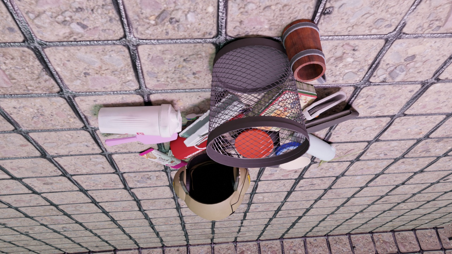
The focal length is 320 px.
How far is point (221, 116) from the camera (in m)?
0.887
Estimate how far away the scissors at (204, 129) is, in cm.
96.4
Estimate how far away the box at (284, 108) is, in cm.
93.6
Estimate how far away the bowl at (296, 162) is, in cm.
122.8
